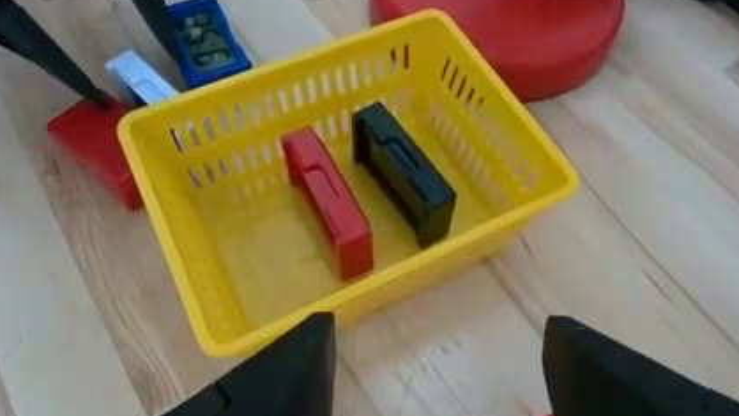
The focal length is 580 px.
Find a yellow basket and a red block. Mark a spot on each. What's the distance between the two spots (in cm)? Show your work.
Yellow basket: at (248, 252), depth ≈ 26.5 cm
Red block: at (313, 174), depth ≈ 24.7 cm
Gap in the image plane ≈ 4.7 cm
Depth gap = 26.5 - 24.7 = 1.8 cm
Total distance = √(gap in the image plane² + depth gap²) = √(4.7² + 1.8²) = 5.0 cm
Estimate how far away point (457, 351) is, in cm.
24.8
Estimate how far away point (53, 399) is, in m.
0.232
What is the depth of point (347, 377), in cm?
24.1
